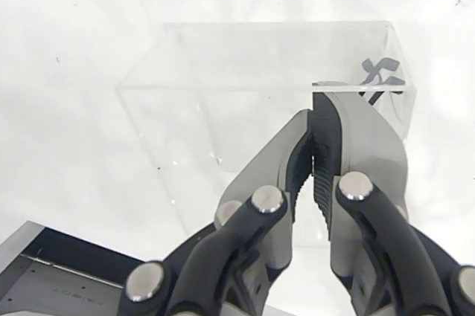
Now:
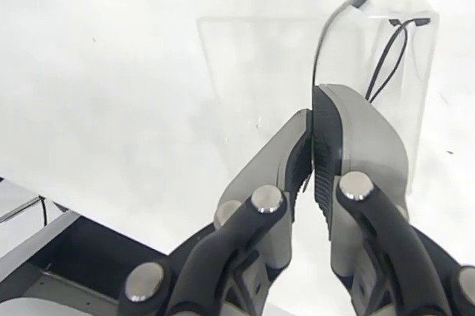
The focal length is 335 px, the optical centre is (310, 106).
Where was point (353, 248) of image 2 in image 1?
on the gripper
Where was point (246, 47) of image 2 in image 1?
[240, 69]
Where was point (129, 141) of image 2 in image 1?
[107, 164]
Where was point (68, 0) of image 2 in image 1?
[11, 13]
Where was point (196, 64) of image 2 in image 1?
[181, 87]
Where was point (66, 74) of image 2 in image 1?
[22, 96]
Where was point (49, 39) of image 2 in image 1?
out of view
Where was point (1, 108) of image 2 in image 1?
out of view
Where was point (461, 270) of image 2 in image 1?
on the gripper
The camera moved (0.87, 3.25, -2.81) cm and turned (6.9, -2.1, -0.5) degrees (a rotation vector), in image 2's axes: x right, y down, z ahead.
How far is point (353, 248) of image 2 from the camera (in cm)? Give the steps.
In image 1: it moves with the camera, so can't triangulate
Estimated depth ≈ 8.5 cm
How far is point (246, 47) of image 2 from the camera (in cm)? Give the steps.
In image 1: (240, 69)
Lens distortion: small
With the camera's turn undone = (240, 69) rotated by (-6.9, 2.1, 0.5) degrees = (253, 109)
Parallax in y = 109 − 47 = 62 px
Pixels from centre = 109 − 106 = 3 px
Depth = (focal length × move down − pixels from centre × move ahead) / parallax = (335 × 3.25 − 3 × (-2.81)) / 62 = (1088.75 − (-8.43)) / 62 = 1097.18 / 62 = 17.7 cm
